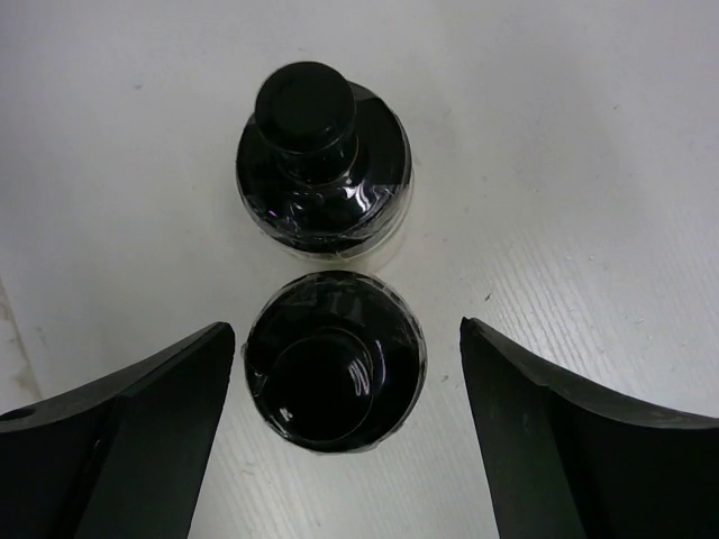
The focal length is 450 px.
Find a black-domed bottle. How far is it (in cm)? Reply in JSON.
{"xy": [326, 157], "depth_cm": 11.0}
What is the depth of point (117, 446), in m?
0.08
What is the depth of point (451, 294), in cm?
24.2
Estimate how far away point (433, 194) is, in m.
0.25
